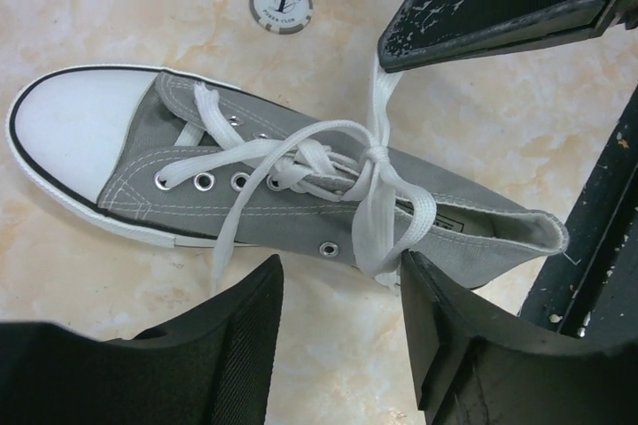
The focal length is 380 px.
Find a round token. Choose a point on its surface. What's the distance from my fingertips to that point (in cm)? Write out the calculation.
Where the fingertips would meet: at (346, 262), depth: about 14.9 cm
Round token: at (286, 19), depth: about 24.3 cm
Forward = object depth - fingertip depth = 24.3 - 14.9 = 9.4 cm
Right of the fingertips: about -3.8 cm
Down from the fingertips: about -14.2 cm
Total distance = sqrt(forward^2 + right^2 + down^2) = sqrt(9.4^2 + (-3.8)^2 + (-14.2)^2) = 17.4 cm
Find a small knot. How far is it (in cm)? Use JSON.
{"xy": [375, 154], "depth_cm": 14.9}
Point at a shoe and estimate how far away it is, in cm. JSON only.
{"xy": [187, 164], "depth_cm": 15.9}
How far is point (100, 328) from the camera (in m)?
0.189
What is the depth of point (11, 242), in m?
0.189
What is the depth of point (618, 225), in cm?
26.8
